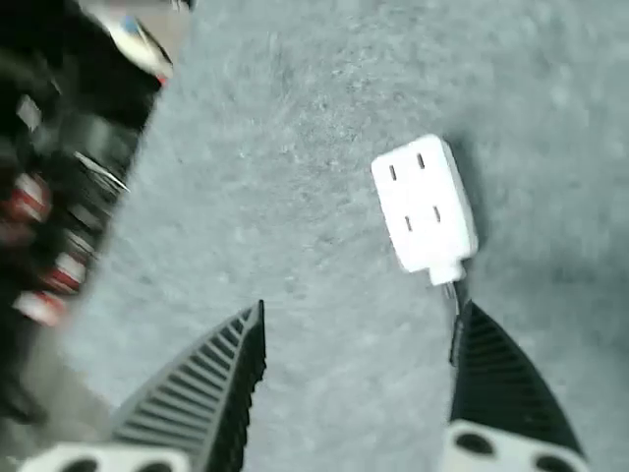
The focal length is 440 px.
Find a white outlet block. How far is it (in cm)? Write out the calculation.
Position in the image: (425, 217)
Opposite edges: (404, 145), (450, 282)
Span in pixels = √((450 - 404)² + (282 - 145)²) = 145 px
True span ≈ 5.9 cm
Depth = focal length × true span / span in pixels = 440 × 5.9 / 145 = 17.9 cm
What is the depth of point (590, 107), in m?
0.17
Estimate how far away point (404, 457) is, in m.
0.19
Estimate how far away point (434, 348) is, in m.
0.19
